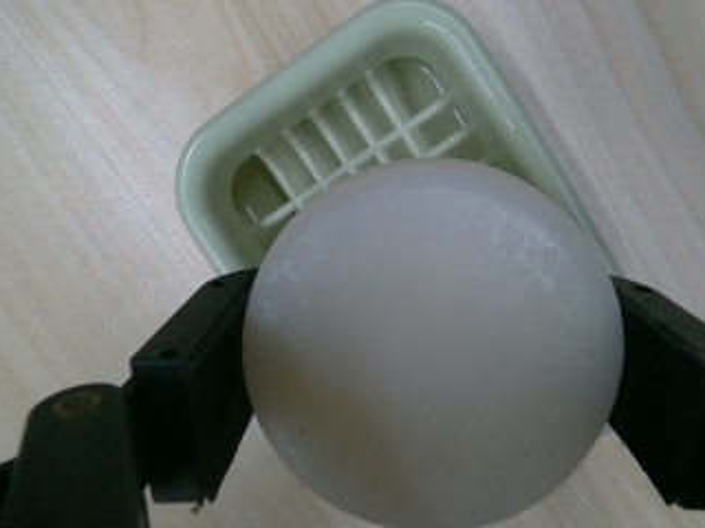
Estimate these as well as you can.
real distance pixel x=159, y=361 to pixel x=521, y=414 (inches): 2.2
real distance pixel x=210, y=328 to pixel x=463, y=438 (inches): 1.7
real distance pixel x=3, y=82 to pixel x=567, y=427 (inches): 7.3
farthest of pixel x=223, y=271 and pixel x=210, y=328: pixel x=223, y=271
